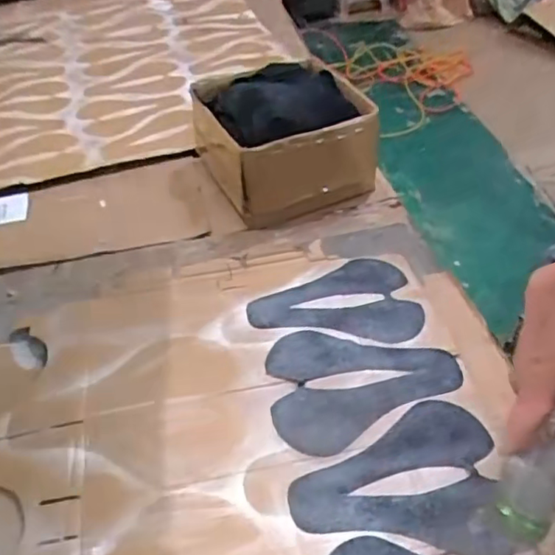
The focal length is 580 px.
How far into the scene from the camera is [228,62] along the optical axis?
1.614 m

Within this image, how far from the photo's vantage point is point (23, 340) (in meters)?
0.855

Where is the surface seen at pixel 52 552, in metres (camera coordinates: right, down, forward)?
(-0.231, 0.283, 0.593)

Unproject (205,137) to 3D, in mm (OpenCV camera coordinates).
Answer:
(-152, -297, 1262)

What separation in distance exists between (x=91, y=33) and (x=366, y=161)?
1.151 metres

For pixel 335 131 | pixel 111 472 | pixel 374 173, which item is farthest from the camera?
pixel 374 173

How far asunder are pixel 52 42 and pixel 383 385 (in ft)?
5.280

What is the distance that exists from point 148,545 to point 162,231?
72.6 centimetres

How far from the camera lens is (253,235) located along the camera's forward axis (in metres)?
1.048

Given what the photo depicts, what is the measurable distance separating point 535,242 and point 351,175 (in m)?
1.282

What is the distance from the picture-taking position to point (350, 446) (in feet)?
2.186

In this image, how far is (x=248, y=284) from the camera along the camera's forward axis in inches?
35.70

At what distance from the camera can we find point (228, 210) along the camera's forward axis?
3.978 feet

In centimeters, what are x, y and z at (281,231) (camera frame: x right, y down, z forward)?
(0.8, -8.2, 105.0)

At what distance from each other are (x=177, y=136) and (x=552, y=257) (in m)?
1.156

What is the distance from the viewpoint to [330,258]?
944 mm

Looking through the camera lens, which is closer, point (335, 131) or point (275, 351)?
point (275, 351)

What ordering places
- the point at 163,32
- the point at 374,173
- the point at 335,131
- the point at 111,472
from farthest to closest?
the point at 163,32
the point at 374,173
the point at 335,131
the point at 111,472

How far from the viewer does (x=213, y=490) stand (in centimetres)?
63.5

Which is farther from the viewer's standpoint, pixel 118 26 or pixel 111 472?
pixel 118 26

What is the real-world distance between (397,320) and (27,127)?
1.063 m

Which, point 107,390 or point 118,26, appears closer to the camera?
point 107,390

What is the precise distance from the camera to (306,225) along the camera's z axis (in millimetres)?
1081
